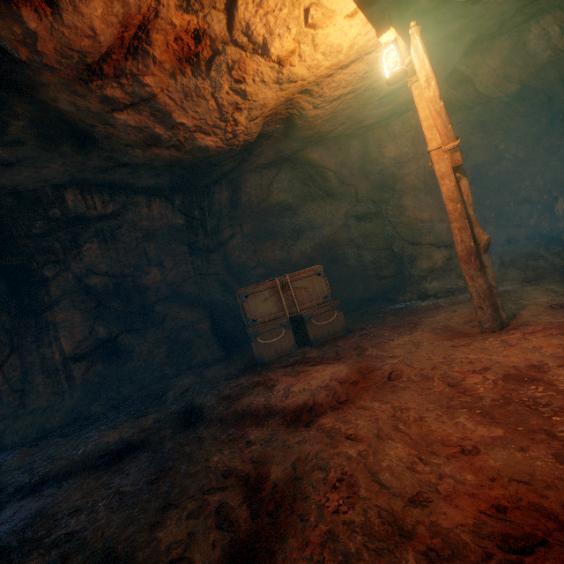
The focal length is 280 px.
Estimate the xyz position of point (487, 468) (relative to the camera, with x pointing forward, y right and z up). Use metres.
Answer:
(1.92, 1.40, -1.27)

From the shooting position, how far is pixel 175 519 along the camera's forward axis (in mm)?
2236

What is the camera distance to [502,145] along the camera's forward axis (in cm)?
1227

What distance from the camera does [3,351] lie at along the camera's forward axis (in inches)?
233

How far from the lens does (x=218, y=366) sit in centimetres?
727

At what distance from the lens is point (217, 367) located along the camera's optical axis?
723cm

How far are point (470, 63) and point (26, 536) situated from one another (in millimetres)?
10755

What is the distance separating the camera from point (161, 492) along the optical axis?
2752mm

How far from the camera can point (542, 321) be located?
13.3ft

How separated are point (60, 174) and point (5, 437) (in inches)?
211

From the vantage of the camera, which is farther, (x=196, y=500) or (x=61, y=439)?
(x=61, y=439)

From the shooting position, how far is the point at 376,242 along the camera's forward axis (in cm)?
951

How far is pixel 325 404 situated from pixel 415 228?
648 cm

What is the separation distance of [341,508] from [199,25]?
5024 mm

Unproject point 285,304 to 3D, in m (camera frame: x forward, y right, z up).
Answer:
(6.30, 0.07, -0.50)

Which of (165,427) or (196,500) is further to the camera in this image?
(165,427)

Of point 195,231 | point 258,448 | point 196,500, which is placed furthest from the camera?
point 195,231

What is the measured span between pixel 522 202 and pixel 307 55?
49.1 feet

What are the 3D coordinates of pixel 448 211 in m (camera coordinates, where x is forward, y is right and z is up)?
(4.24, 2.51, 1.05)

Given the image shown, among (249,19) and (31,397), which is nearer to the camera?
(249,19)

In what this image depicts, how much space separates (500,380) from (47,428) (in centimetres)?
787

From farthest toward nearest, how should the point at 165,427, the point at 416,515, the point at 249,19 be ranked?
1. the point at 165,427
2. the point at 249,19
3. the point at 416,515

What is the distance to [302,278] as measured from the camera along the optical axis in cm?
645
